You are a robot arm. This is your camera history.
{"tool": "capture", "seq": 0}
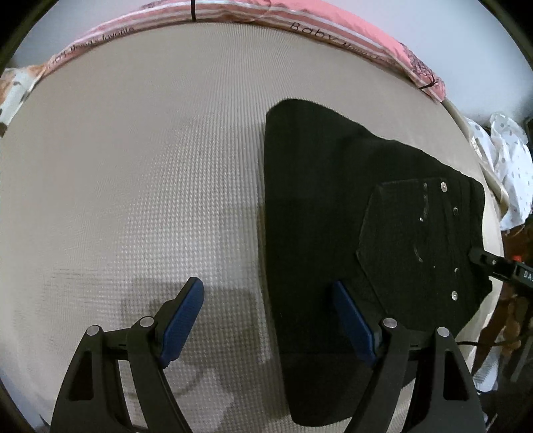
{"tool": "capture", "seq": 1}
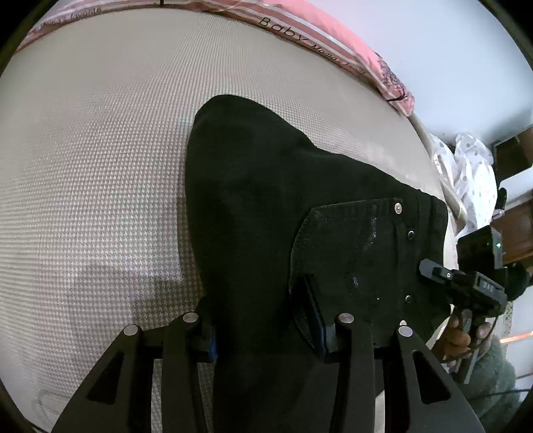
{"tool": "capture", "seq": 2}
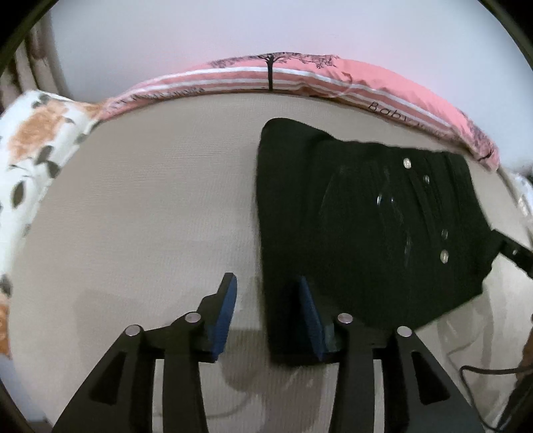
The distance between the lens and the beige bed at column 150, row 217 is 16.5cm.
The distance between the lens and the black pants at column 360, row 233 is 12.7cm.
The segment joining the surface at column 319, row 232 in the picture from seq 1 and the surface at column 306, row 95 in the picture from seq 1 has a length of 19.6cm.
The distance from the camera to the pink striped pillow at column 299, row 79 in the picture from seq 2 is 25.3cm.
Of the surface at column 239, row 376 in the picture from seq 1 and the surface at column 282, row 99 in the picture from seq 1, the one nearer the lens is the surface at column 239, row 376 in the picture from seq 1.
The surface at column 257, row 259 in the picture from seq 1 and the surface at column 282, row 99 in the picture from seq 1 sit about 18.8cm from each other.
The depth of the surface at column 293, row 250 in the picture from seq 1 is 12.8cm.
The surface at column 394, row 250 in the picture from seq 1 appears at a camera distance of 16.5cm.
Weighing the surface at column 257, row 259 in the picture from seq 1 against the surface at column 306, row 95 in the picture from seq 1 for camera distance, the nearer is the surface at column 257, row 259 in the picture from seq 1.
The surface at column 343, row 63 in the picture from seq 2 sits 22.6cm from the camera.
